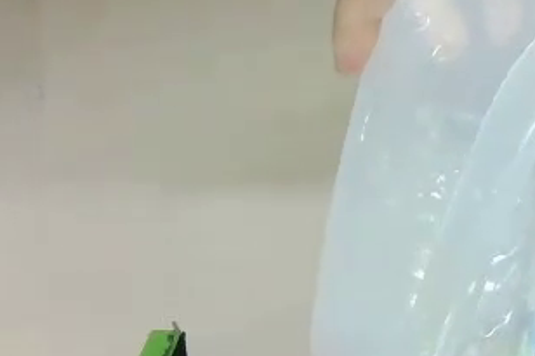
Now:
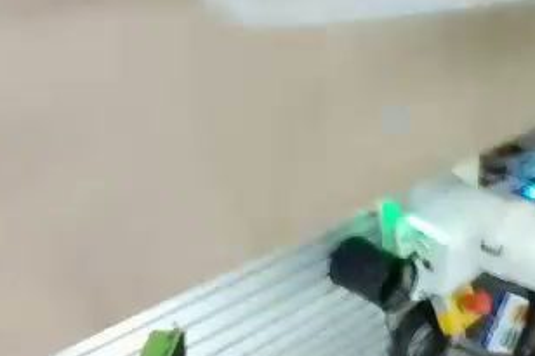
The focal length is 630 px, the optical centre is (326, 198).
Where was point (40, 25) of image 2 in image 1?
[193, 191]
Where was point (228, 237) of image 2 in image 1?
out of view
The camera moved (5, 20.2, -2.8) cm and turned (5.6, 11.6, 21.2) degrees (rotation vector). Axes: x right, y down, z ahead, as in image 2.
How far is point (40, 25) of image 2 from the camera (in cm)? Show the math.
Match in image 1: (193, 191)
Lens distortion: too large to triangulate
Depth: about 40.4 cm
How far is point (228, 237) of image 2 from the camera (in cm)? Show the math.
Match in image 1: out of view, so can't triangulate
Depth: about 57.5 cm
